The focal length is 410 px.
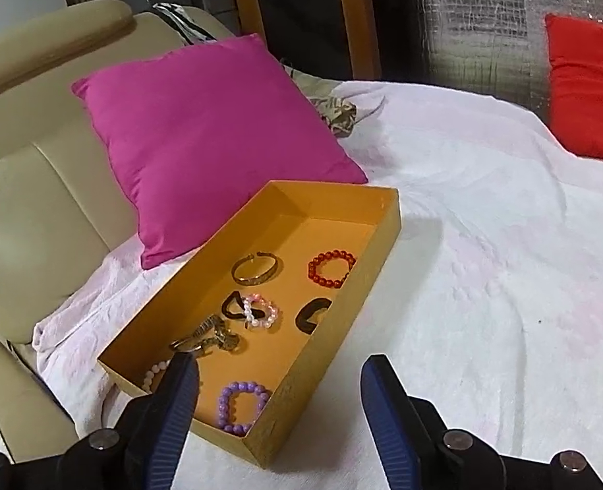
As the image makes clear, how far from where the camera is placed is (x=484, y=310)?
41.2 centimetres

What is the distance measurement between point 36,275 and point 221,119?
0.389 meters

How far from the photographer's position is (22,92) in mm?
623

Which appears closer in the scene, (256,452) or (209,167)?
(256,452)

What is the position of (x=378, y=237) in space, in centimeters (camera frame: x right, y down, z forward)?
(8.9, -0.9, 46.3)

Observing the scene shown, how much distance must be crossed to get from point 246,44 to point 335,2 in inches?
15.43

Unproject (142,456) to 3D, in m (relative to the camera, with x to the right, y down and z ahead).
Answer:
(-0.034, 0.046, 0.074)

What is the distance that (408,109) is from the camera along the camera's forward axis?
766mm

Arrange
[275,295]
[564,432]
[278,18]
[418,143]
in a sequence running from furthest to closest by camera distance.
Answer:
1. [278,18]
2. [418,143]
3. [275,295]
4. [564,432]

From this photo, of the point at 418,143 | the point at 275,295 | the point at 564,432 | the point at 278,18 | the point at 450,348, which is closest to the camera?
the point at 564,432

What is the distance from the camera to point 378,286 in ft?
1.542

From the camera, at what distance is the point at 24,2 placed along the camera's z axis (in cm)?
280.5

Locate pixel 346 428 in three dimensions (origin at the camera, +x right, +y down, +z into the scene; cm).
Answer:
(4.2, 16.2, 33.3)

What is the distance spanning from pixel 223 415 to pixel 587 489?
341 millimetres

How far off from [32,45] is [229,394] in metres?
0.753

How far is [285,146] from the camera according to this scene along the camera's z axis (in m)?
0.642

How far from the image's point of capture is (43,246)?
55.5cm

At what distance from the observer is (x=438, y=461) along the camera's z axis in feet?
0.256

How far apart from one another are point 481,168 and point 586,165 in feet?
0.773

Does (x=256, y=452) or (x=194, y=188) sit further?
(x=194, y=188)

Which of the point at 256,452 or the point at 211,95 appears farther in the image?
the point at 211,95

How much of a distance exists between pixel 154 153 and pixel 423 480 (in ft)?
1.908

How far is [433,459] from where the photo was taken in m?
0.078
